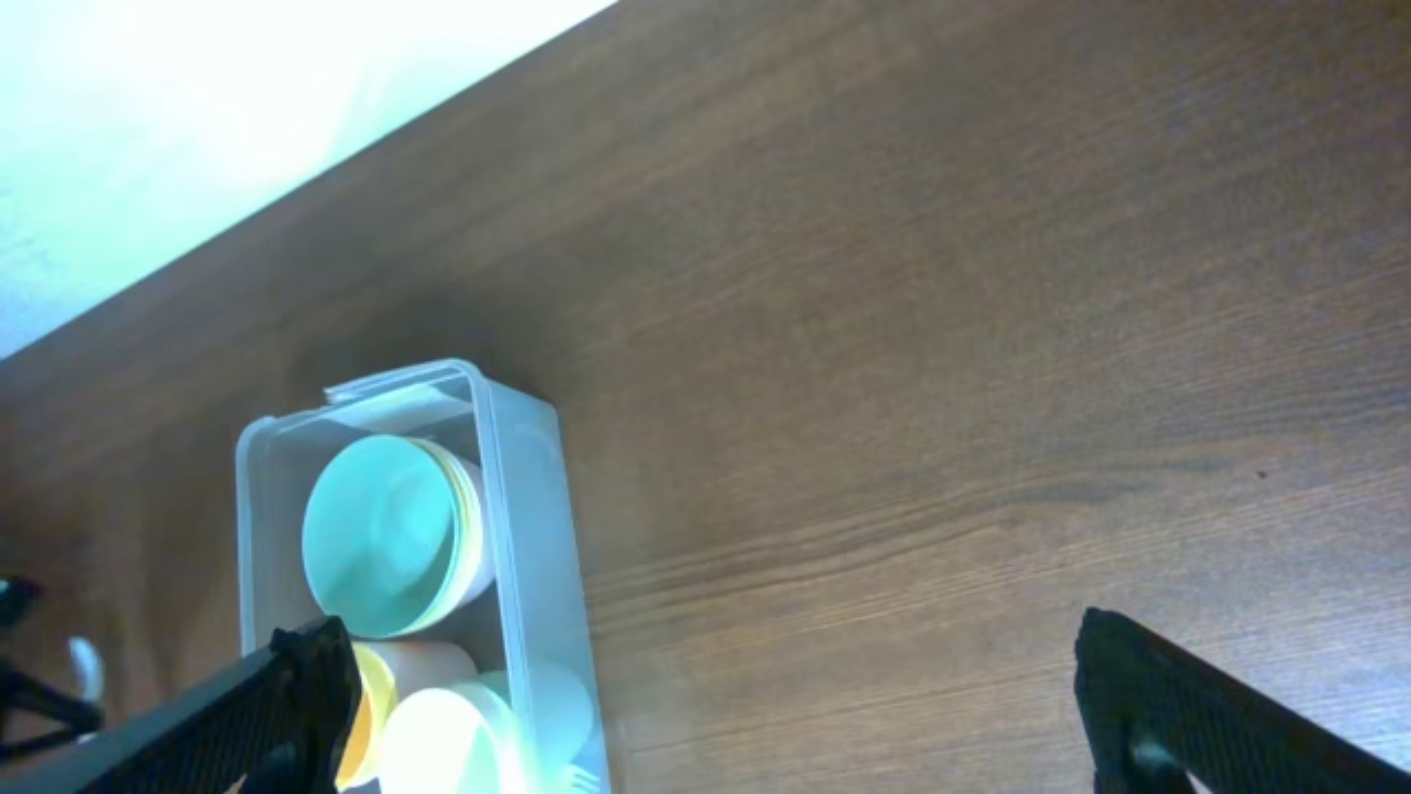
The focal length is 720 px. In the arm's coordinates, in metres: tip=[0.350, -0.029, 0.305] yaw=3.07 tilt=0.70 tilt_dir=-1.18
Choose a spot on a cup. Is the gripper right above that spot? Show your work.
Cup: at (400, 563)
Where the gripper would land: (904, 560)
Gap right in the picture ≈ -0.321 m
Gap up in the picture ≈ -0.009 m
Picture right, in the arm's axes = (cos(yaw), sin(yaw)) = (cos(3.07), sin(3.07)) = (-0.997, 0.072)
Picture up, in the arm's axes = (-sin(yaw), cos(yaw)) = (-0.072, -0.997)
Move = gap right × picture right + gap up × picture up = -0.321 × (-0.997, 0.072) + (-0.009) × (-0.072, -0.997) = (0.321, -0.014) m
New position = tip + move = (0.350, -0.029) + (0.321, -0.014) = (0.671, -0.043) m
Length of the move = √(0.321² + (-0.014)²) = 0.321 m
Lined up (within 0.02 m)? 0.321 ≥ 0.02, so no
